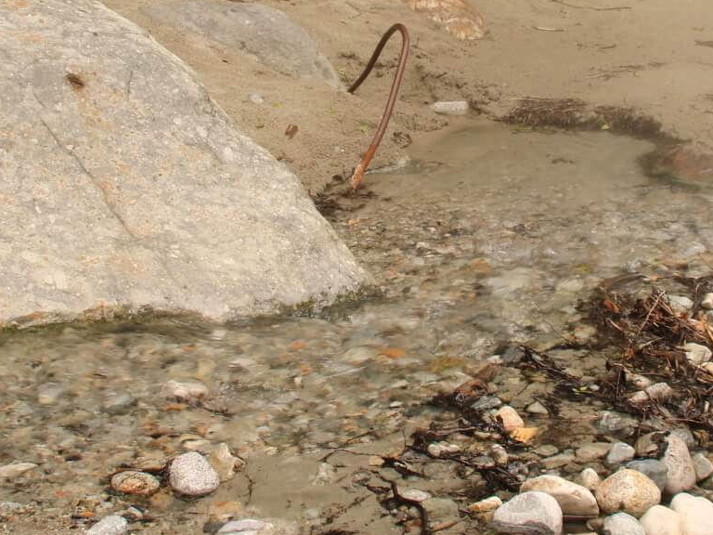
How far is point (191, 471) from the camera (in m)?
2.100
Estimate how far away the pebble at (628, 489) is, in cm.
204.5
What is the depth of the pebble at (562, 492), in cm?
203.1
